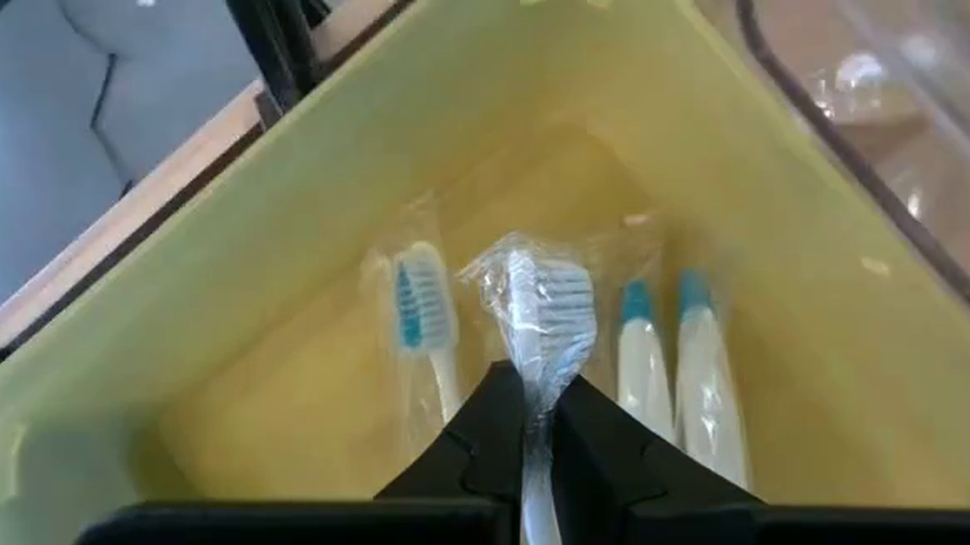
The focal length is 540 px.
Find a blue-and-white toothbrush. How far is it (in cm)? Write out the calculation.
Pixel: (644, 402)
Edge pixels: (617, 367), (664, 360)
Span in the image = sqrt((664 - 617)**2 + (367 - 360)**2) = 48 px
Physical span ~ 1.2 cm
Distance = focal length * physical span / span in the image = 540 * 1.2 / 48 = 13.5 cm
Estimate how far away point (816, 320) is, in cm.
14.1
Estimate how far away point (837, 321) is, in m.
0.140
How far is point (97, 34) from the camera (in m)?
1.011
